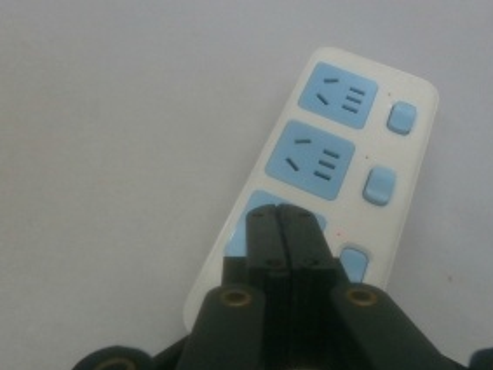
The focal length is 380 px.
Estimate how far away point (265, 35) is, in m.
0.239
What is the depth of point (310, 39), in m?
0.241
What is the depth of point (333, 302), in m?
0.070
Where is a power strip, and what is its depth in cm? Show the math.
Position in the image: (337, 166)
Endpoints: (251, 176), (396, 249)
Apparent size = sqrt((396 - 251)^2 + (249 - 176)^2) = 162 px
Physical size ≈ 6.8 cm
Depth = focal length * physical size / apparent size = 380 * 6.8 / 162 = 16.0 cm
